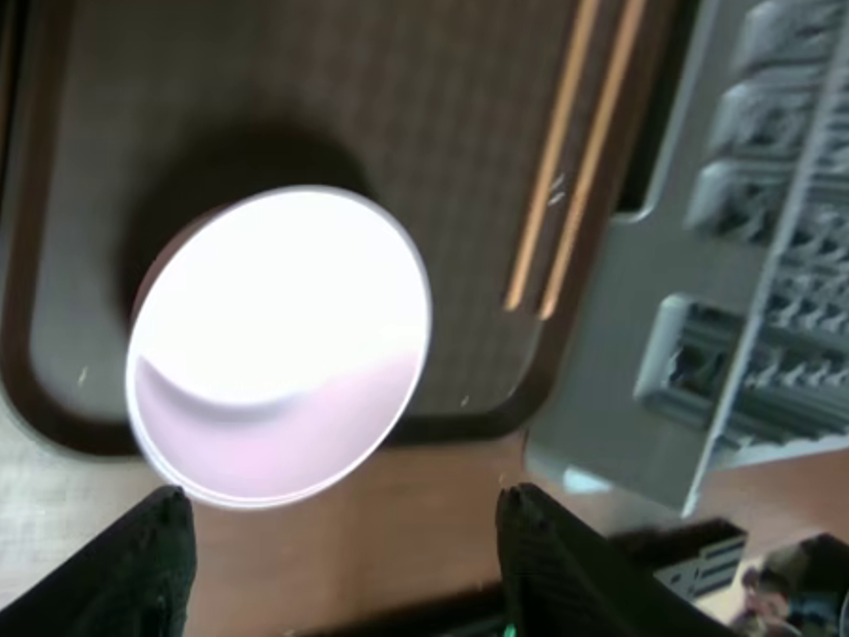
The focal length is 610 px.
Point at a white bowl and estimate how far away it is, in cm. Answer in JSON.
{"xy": [281, 343], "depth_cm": 26.5}
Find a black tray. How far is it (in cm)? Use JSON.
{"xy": [234, 78], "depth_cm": 22.9}
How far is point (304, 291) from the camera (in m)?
0.257
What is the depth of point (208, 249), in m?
0.230
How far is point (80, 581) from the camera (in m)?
0.065
